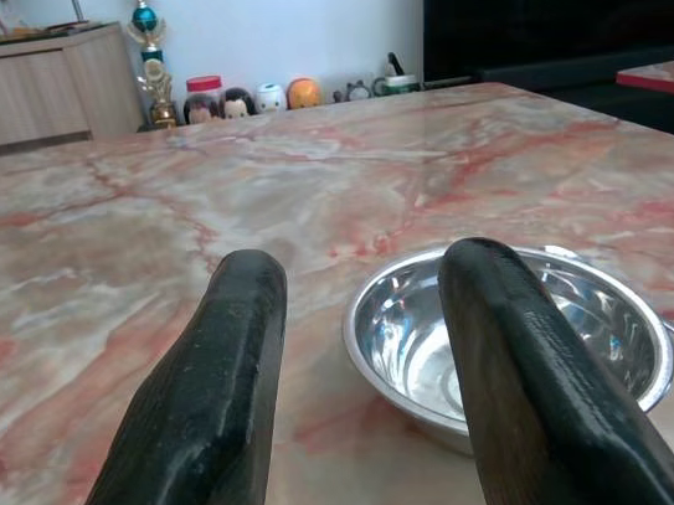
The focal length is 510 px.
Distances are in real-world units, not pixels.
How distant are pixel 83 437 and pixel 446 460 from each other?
0.190 meters

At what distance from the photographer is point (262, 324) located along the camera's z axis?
74 millimetres

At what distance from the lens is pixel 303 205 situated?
52.6 cm

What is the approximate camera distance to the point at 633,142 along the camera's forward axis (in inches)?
23.71

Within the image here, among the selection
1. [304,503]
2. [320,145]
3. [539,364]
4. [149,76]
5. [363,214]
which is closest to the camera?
[539,364]

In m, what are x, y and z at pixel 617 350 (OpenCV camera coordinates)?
(0.135, 0.047, 0.244)

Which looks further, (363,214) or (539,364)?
(363,214)

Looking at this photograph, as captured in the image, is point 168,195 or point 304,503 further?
point 168,195

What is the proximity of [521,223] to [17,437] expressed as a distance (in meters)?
0.396

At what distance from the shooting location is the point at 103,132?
40.93 inches

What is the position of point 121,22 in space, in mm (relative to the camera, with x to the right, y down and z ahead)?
(-609, -647, 1399)

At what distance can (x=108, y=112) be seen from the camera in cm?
109.0

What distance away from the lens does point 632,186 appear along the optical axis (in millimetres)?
487

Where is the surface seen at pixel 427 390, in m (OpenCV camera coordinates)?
(0.048, 0.072, 0.266)

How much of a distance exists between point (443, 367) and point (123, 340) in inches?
8.55

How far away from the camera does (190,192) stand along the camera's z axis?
59.7 cm

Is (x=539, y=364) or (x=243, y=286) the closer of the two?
(x=539, y=364)

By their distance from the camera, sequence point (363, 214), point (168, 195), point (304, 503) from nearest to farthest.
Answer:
point (304, 503)
point (363, 214)
point (168, 195)

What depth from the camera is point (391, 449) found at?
0.811ft

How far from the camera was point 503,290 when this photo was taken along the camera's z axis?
81 mm

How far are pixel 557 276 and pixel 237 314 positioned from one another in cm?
24.9

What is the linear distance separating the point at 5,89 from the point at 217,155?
499 millimetres

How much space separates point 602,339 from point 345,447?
0.140 meters
